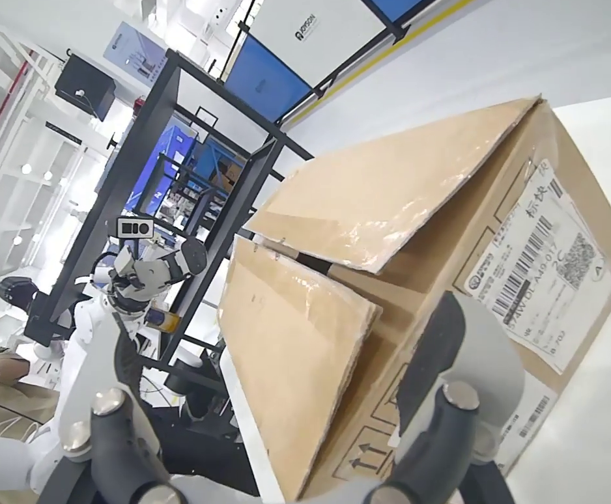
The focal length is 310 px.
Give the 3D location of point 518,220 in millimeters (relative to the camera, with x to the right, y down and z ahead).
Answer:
(108, -15, 161)

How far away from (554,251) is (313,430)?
16.5cm

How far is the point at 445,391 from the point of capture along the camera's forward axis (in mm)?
72

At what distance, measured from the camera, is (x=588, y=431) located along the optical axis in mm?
190

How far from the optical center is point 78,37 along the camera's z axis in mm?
2926

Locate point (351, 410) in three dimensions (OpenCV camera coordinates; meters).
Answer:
(0.023, 0.081, 0.154)

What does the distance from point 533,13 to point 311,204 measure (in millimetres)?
1772

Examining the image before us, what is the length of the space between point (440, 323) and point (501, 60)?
5.797 feet

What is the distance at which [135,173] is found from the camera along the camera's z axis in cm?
96.5

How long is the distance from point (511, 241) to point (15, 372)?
1138 millimetres

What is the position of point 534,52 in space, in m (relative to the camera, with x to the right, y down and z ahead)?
(0.908, -0.792, 1.261)

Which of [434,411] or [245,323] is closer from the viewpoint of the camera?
[434,411]

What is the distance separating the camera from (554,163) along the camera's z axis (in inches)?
6.39

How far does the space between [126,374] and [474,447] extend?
0.10 metres

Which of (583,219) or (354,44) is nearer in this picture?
(583,219)

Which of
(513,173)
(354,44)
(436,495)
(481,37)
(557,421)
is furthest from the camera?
(354,44)

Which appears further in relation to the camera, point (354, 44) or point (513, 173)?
point (354, 44)

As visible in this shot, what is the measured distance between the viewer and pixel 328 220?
0.24 metres

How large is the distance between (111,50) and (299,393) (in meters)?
3.99

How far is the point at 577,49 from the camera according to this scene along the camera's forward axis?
1090mm

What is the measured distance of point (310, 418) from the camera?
16.3cm

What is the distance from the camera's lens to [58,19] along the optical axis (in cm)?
284.3

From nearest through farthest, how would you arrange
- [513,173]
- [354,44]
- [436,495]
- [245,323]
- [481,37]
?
[436,495], [513,173], [245,323], [481,37], [354,44]
